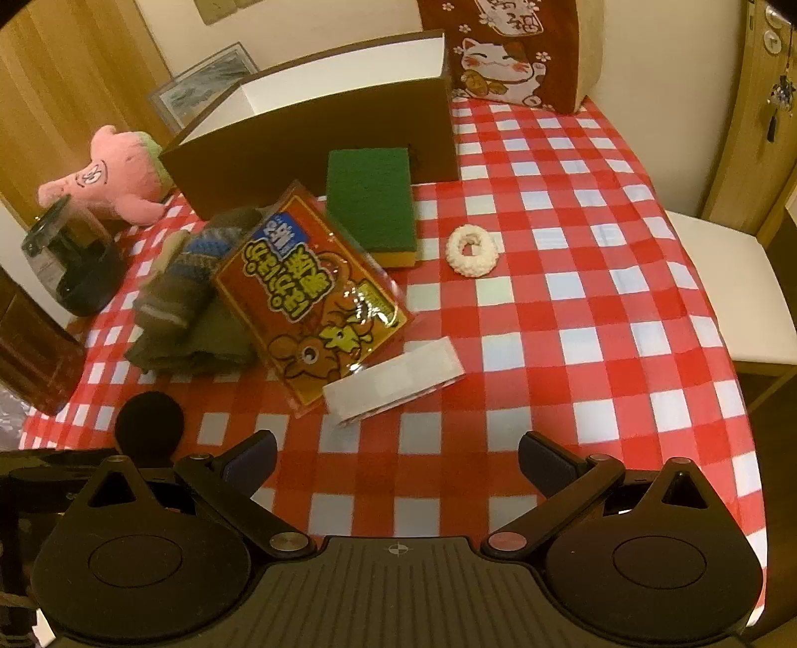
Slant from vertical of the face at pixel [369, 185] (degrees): 69
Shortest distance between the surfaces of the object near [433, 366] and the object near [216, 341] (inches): 2.9
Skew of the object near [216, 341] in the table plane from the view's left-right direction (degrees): 1
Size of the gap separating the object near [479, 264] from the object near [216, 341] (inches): 6.6
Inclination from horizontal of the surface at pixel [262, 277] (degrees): 29
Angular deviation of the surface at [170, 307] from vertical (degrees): 79
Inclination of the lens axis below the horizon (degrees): 53
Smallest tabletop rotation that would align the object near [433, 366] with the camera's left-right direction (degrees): 17
